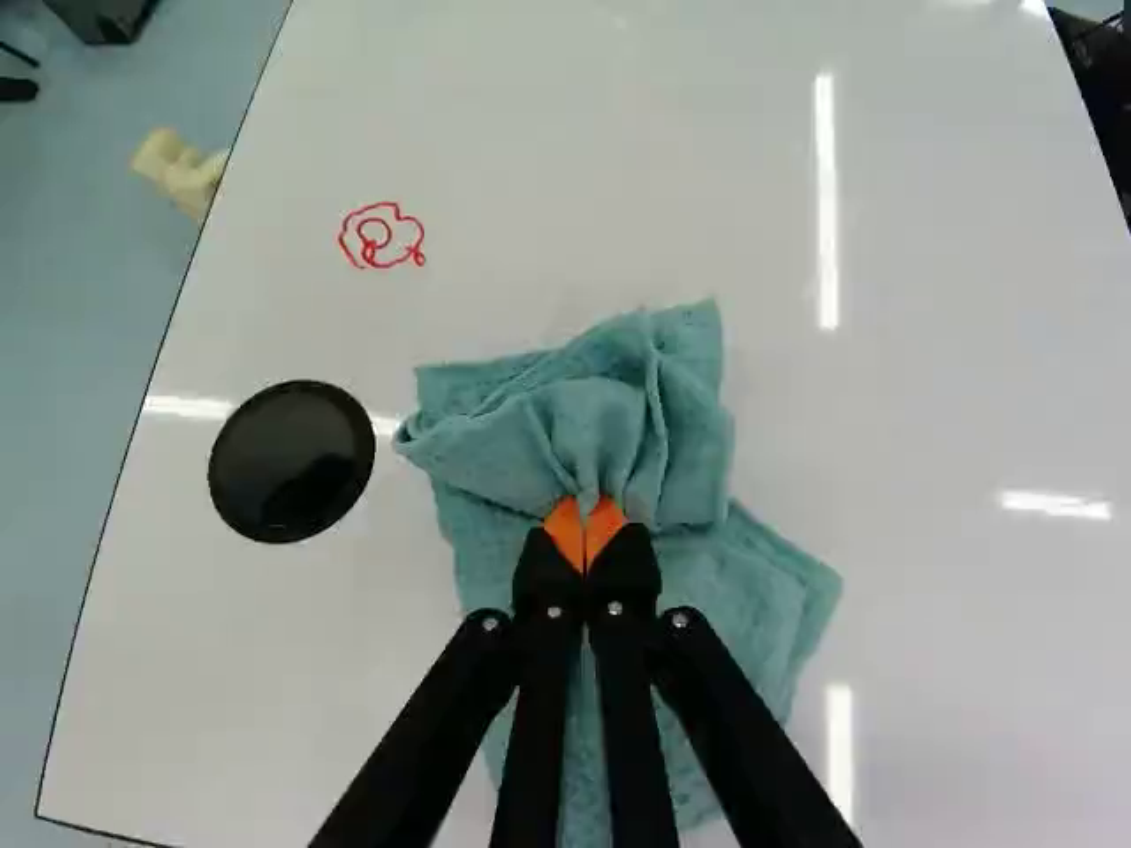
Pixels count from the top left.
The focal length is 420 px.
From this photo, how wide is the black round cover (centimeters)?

9.1

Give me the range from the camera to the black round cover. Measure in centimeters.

22.6

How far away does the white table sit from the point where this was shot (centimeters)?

27.3

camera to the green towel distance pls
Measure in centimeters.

16.5

